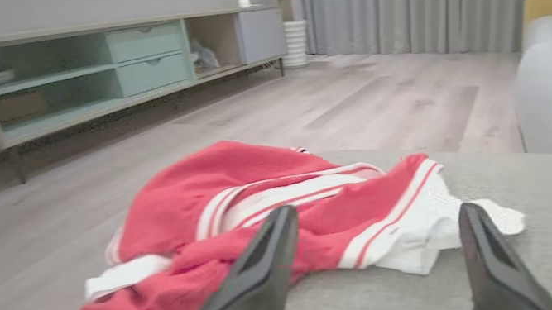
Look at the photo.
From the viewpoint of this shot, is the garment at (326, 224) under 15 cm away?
no
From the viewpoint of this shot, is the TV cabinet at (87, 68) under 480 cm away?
yes
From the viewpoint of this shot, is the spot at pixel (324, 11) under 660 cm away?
yes
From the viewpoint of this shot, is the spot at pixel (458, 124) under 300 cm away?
yes
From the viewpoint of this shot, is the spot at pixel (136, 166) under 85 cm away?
no
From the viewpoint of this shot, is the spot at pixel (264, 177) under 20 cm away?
no
